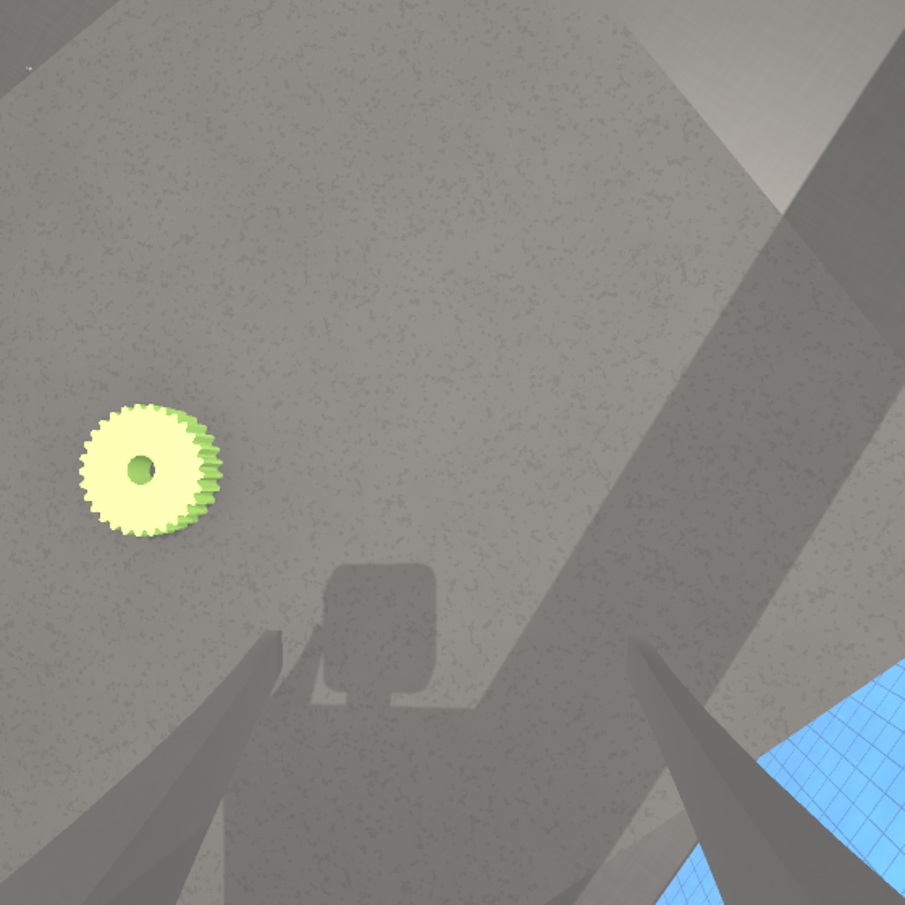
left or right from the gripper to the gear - left
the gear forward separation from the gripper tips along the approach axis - 111 mm
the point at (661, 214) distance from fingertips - 178 mm
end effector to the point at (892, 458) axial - 100 mm
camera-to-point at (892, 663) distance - 228 mm
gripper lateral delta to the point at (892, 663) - right 145 mm
